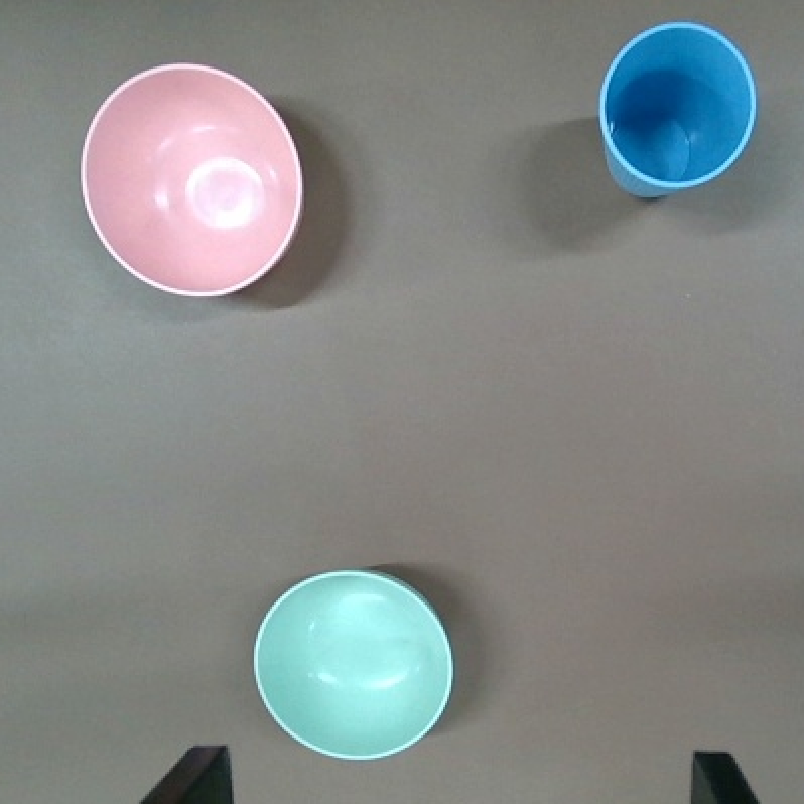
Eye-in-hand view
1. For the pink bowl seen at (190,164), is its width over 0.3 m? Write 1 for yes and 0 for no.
0
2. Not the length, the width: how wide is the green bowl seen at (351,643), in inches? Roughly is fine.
5
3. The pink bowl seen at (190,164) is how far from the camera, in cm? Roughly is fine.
52
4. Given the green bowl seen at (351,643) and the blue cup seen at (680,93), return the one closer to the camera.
blue cup
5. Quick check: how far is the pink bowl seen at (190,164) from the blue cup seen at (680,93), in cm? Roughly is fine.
32
